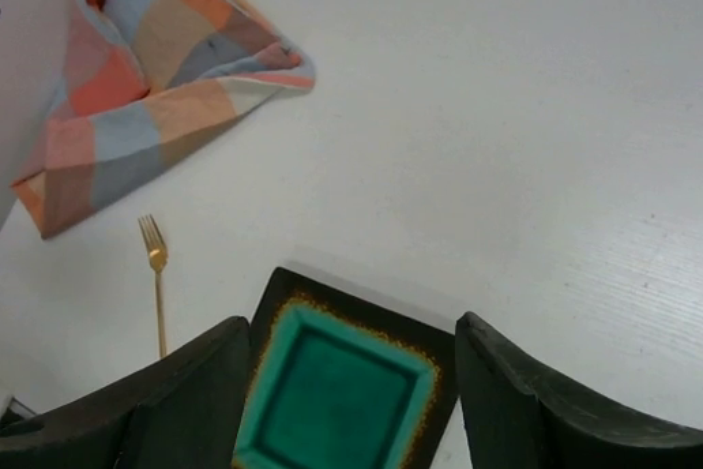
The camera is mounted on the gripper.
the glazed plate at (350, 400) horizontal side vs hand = left
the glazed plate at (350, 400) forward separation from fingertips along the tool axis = 12.5 cm
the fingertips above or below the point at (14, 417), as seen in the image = above
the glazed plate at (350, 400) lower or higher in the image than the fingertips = lower
